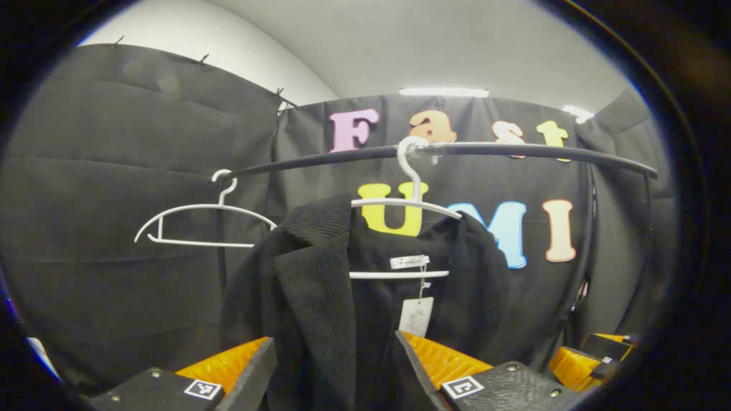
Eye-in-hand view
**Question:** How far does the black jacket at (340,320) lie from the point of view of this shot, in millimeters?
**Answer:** Roughly 175 mm.

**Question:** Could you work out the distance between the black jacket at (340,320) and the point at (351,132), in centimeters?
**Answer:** My estimate is 121.2 cm.

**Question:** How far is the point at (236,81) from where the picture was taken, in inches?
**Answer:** It's roughly 42.7 in from the lens.

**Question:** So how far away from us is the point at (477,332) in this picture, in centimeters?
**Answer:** Roughly 26.0 cm.

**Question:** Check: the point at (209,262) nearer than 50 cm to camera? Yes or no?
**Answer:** no

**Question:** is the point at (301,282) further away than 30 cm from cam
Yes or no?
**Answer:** no

